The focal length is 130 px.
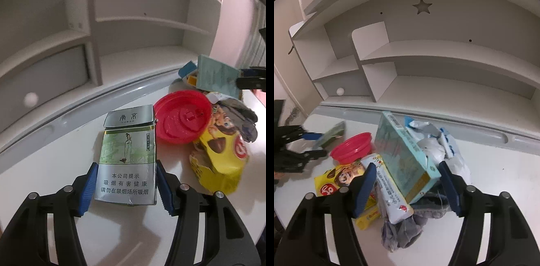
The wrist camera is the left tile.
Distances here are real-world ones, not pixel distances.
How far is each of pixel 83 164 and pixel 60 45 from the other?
171 mm

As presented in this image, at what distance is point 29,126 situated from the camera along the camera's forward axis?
16.2cm

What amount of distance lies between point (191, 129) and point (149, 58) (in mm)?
279

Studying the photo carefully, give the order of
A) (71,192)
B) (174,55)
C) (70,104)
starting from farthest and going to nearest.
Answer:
(174,55) → (70,104) → (71,192)

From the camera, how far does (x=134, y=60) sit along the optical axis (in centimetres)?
29.8

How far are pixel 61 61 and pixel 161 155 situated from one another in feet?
0.682

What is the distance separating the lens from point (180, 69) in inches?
8.78

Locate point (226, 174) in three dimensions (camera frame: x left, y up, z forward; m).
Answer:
(-0.095, -0.041, 0.095)

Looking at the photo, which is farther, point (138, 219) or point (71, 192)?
point (138, 219)

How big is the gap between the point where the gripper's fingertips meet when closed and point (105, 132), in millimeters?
41

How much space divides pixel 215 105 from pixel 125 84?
16.5 centimetres

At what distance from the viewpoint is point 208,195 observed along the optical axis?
7.0 cm

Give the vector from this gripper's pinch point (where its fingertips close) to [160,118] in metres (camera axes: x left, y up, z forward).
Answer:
(-0.045, 0.054, 0.029)

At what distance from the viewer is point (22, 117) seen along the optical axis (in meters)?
0.170

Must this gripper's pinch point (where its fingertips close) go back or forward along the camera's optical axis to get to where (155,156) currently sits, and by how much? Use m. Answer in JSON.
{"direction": "back", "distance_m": 0.023}

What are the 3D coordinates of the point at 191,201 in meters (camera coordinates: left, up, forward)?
(-0.036, -0.041, 0.061)

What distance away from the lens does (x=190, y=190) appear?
71 millimetres

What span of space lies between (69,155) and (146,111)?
0.110 metres

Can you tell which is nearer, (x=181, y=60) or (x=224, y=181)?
(x=224, y=181)

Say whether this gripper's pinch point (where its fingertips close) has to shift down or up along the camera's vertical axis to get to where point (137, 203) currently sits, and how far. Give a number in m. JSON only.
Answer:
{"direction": "down", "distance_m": 0.022}

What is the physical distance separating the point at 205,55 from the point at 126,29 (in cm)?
35.2

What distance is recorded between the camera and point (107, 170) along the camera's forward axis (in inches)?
4.34

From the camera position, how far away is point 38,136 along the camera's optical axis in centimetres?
15.6

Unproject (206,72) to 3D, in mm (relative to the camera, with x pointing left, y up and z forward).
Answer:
(-112, 90, 149)

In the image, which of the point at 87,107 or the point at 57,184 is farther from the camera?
the point at 87,107

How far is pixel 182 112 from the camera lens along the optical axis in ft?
0.503

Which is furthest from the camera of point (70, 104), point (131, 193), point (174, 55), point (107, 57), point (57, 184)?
point (174, 55)
